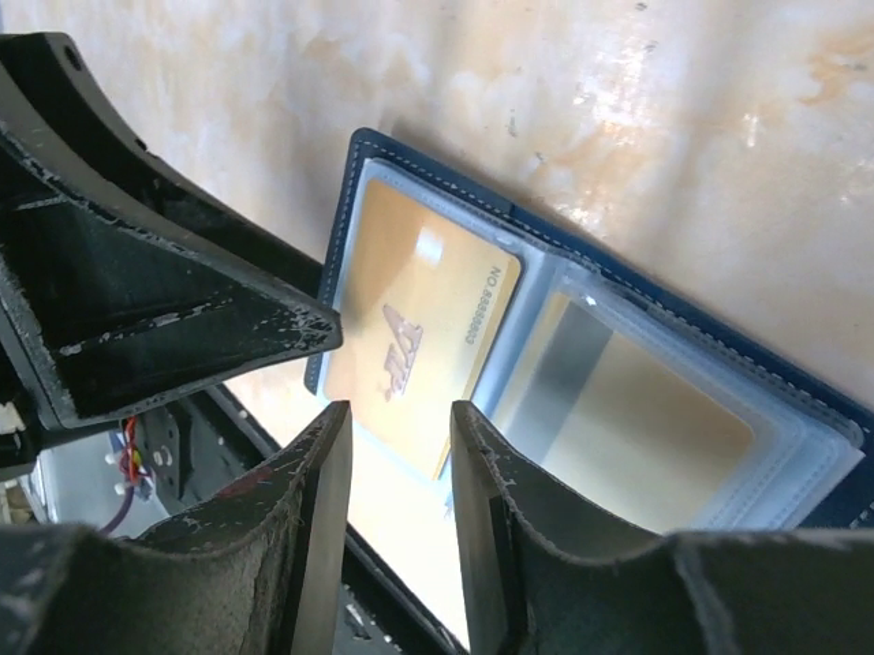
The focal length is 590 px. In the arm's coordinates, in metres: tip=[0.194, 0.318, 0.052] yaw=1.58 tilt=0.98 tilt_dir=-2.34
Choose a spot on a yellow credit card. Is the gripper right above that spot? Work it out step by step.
Yellow credit card: pixel (418, 328)
Going straight down, the gripper lands at: (477, 386)
Offset right in the image ≈ -0.022 m
Offset up in the image ≈ 0.014 m
Image right, in the arm's axes = (cos(yaw), sin(yaw)) = (cos(1.58), sin(1.58)) = (-0.009, 1.000)
Image up, in the arm's axes = (-sin(yaw), cos(yaw)) = (-1.000, -0.009)
Move = offset right * image right + offset up * image up = -0.022 * (-0.009, 1.000) + 0.014 * (-1.000, -0.009) = (-0.014, -0.022) m
Target = tip + move = (0.194, 0.318) + (-0.014, -0.022) = (0.180, 0.296) m
Distance to move = sqrt((-0.014)^2 + (-0.022)^2) = 0.026 m
Lined up (within 0.02 m)? 0.026 >= 0.02, so no
